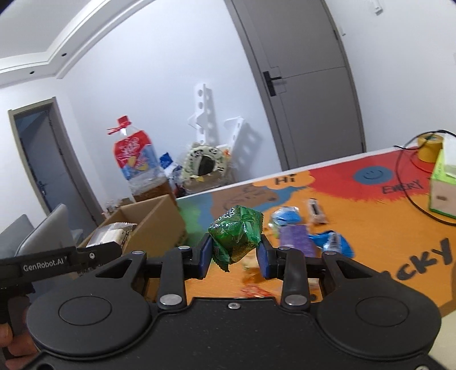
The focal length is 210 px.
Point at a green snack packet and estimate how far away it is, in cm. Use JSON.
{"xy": [236, 233], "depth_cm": 12.8}
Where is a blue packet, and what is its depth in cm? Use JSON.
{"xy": [286, 216], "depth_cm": 33.9}
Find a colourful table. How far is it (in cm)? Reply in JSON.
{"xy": [370, 228], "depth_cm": 27.2}
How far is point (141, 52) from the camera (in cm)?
171.1
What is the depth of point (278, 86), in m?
1.696
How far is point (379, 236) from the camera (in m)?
0.249
